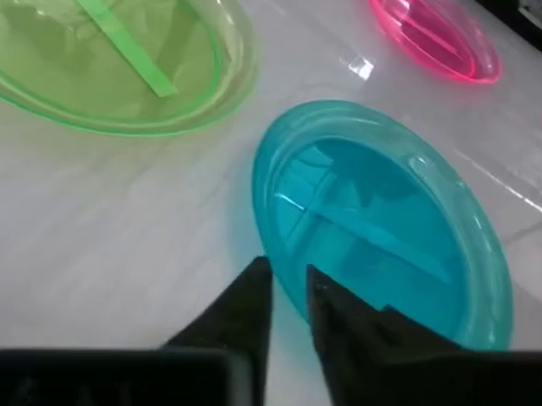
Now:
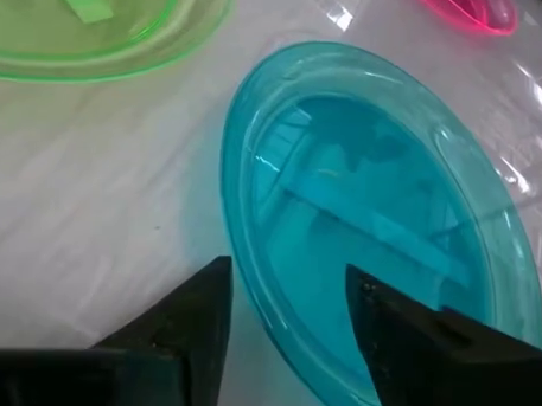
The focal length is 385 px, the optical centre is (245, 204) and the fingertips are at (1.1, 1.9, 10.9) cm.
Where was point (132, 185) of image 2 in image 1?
[188, 212]
